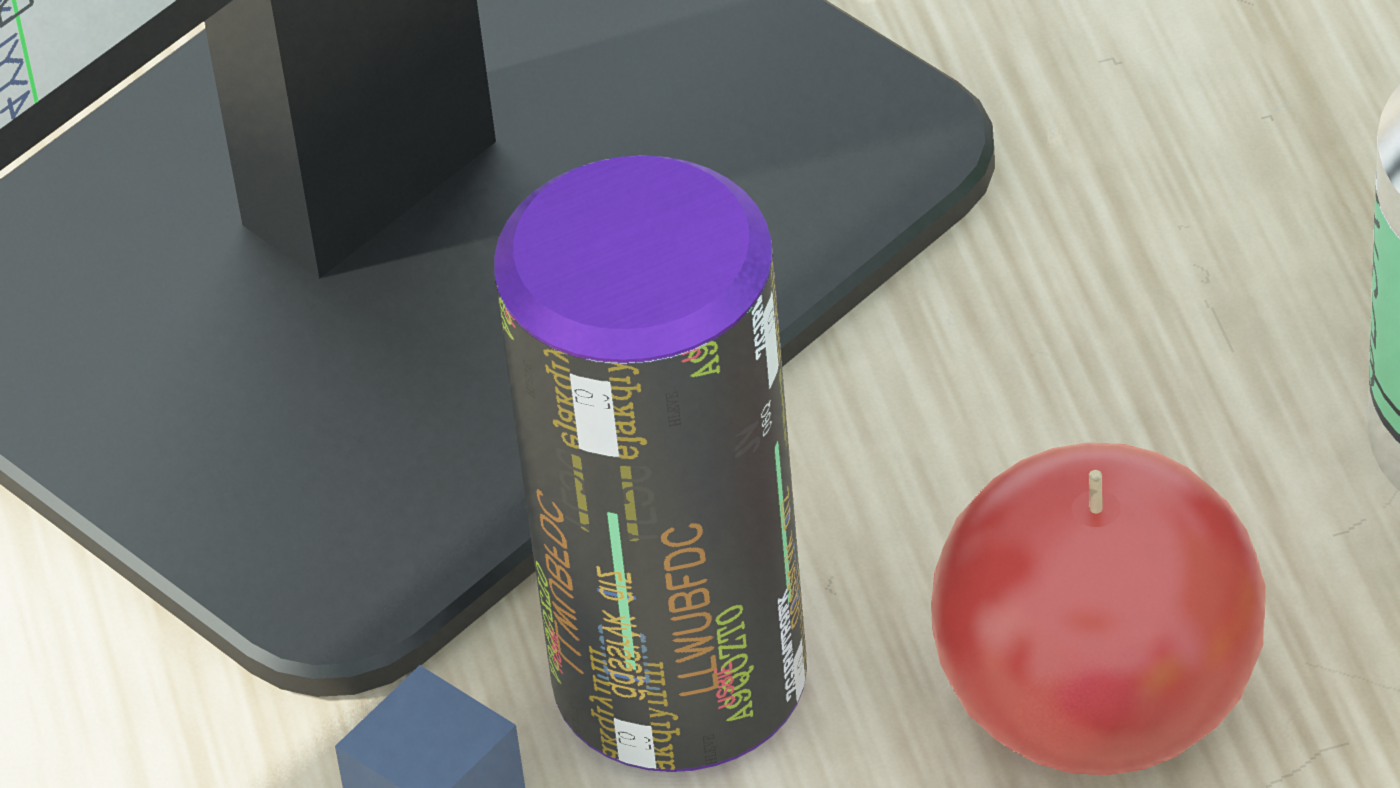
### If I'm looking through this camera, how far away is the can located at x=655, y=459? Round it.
105 cm.

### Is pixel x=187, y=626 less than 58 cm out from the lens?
No.

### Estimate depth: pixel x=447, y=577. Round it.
116 cm.

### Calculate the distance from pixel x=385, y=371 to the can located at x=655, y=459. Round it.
16 cm.

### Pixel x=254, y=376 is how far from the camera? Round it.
120 cm.

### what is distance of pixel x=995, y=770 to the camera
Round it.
113 cm.

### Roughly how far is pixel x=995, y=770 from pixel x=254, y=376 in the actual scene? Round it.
19 cm.

